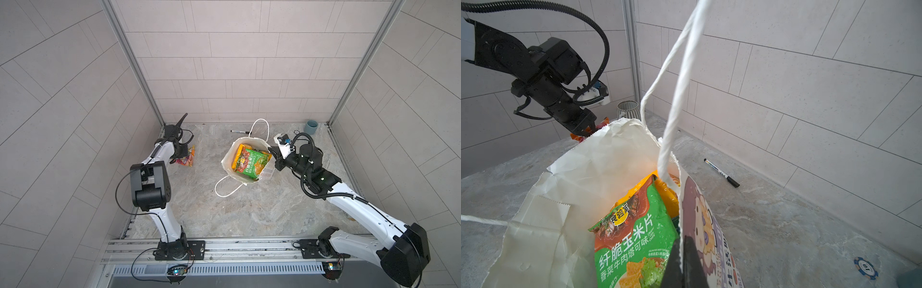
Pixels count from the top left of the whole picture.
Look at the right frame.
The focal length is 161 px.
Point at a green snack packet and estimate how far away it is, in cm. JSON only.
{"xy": [633, 239], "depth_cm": 18.7}
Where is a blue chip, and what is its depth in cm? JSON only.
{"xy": [866, 268], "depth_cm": 35.8}
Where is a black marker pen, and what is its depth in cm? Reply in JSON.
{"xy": [725, 176], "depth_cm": 51.3}
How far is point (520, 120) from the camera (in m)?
0.55
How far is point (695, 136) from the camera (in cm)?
70.0
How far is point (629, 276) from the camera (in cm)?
16.6
